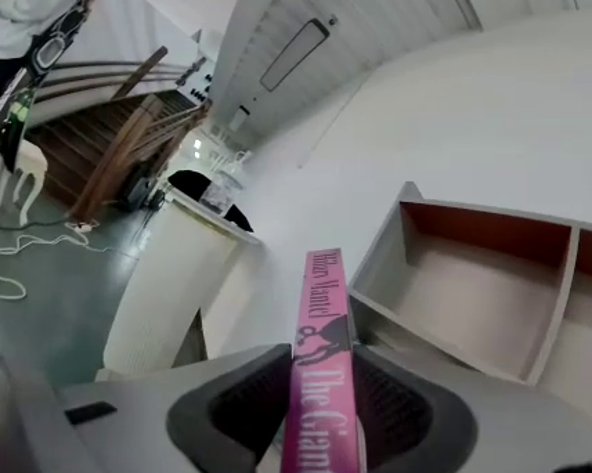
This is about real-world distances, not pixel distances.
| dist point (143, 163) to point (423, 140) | 3.525 metres |
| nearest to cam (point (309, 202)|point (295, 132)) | point (309, 202) |
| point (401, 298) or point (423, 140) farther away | point (423, 140) |
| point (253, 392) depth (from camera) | 0.074 metres |
